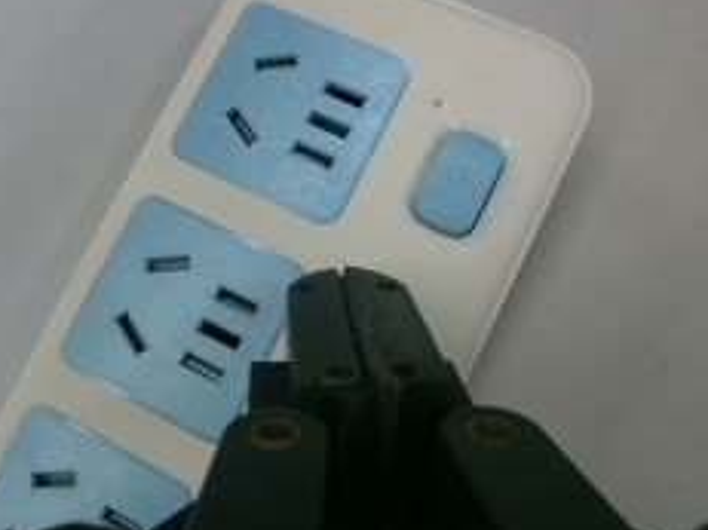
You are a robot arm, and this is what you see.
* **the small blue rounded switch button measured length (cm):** 2
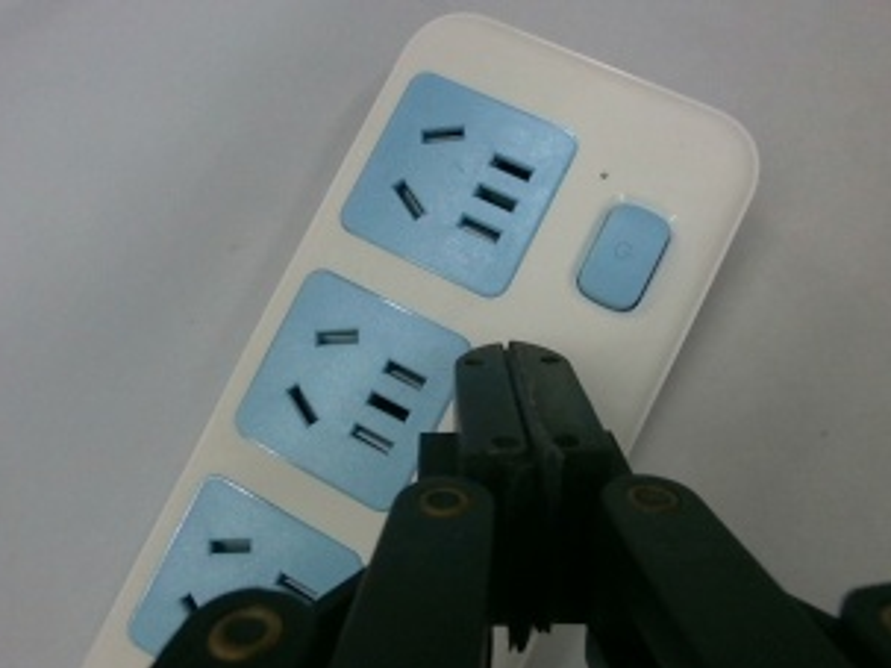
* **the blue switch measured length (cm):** 2
